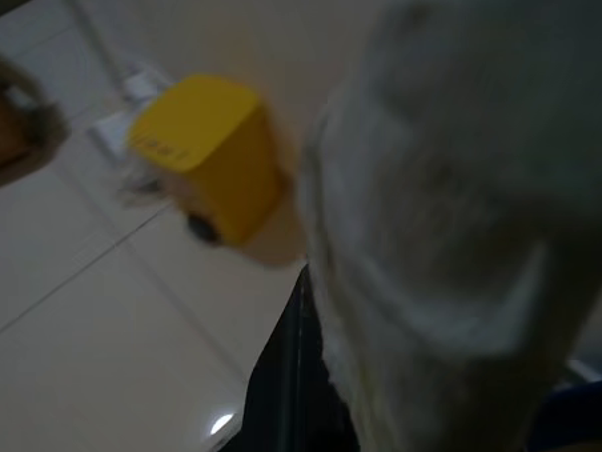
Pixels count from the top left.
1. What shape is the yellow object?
Boxy, with rounded corners
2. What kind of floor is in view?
A pale tiled floor
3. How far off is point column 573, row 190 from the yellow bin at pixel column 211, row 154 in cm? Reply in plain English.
Estimated: 89.3 centimeters.
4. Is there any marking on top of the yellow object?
Yes, there is blurry dark lettering near one edge of its top.
